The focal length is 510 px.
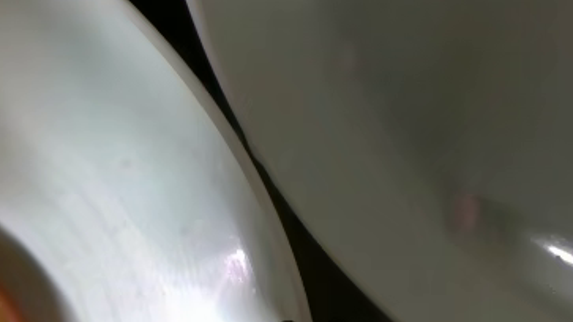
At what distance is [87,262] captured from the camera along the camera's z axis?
10.9 centimetres

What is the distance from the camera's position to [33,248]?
111 millimetres

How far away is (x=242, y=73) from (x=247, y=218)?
0.087 feet

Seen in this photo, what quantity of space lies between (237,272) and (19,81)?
5.7 centimetres

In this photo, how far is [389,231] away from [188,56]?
0.158 feet

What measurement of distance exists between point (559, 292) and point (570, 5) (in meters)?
0.048

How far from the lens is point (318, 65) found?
8.8cm

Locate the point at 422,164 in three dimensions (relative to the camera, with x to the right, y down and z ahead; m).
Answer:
(0.023, 0.001, 0.088)

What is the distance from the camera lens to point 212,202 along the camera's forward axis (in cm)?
9.7

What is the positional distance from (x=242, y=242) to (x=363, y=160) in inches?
1.10

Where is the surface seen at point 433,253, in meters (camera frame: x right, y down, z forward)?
(0.026, 0.016, 0.090)

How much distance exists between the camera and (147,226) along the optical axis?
0.337 ft

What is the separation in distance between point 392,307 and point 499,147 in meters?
0.034

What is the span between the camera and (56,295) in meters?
0.113

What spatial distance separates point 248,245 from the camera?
0.097 metres

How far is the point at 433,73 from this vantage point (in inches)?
3.31

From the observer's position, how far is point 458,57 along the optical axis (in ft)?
0.270

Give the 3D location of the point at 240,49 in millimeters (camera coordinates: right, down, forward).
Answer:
(-8, -19, 89)
